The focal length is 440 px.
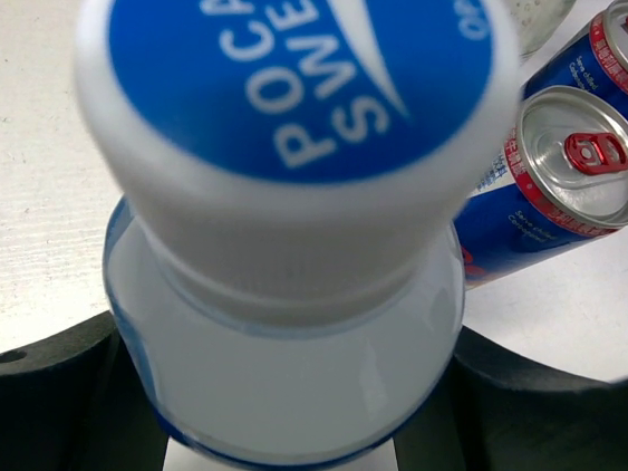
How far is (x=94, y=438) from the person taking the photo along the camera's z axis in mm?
78

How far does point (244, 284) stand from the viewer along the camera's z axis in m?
0.062

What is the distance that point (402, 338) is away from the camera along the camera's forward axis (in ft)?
0.265

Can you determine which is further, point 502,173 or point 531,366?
point 502,173

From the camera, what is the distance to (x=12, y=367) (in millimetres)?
65

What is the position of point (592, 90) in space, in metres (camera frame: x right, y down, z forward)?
(0.113, -0.059, 0.177)

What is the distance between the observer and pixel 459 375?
3.00 inches

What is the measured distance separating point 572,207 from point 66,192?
0.745 feet

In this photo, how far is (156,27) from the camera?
2.11 inches

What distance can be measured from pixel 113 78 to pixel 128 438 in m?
0.077

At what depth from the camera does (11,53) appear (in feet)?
0.792

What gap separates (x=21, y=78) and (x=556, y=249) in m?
0.279

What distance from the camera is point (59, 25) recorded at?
0.841ft

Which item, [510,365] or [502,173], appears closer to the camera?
[510,365]

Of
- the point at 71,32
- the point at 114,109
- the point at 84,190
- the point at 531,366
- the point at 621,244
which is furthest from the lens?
the point at 621,244

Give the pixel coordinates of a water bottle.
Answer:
[283, 373]

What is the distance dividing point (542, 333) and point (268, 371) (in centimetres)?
24.9

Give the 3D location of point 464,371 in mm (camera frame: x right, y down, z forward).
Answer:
(25, 23, 74)
